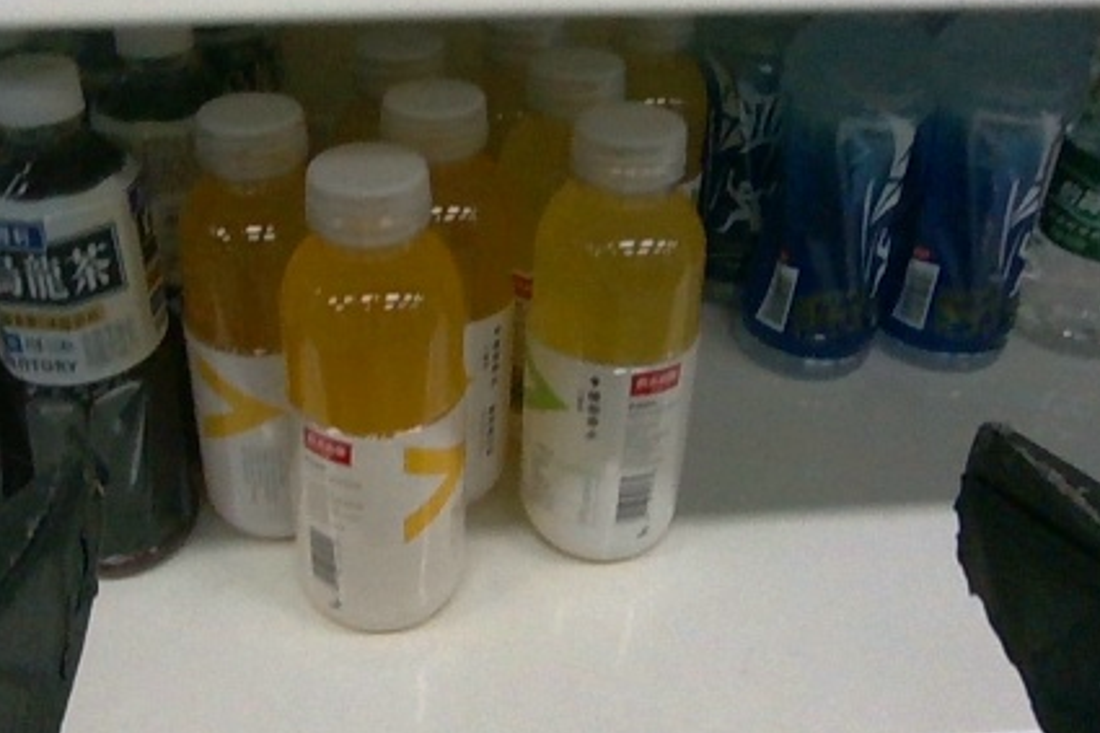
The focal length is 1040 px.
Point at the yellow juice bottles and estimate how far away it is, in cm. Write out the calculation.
Position in the image: (379, 384)
Edge pixels: (288, 388), (467, 388)
Size in the image = 467 - 288 = 179 px
Physical size ≈ 6.1 cm
Distance = focal length · physical size / size in the image = 1040 · 6.1 / 179 = 35.4 cm
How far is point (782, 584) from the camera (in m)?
0.419
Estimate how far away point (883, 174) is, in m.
0.485
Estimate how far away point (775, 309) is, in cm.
52.8
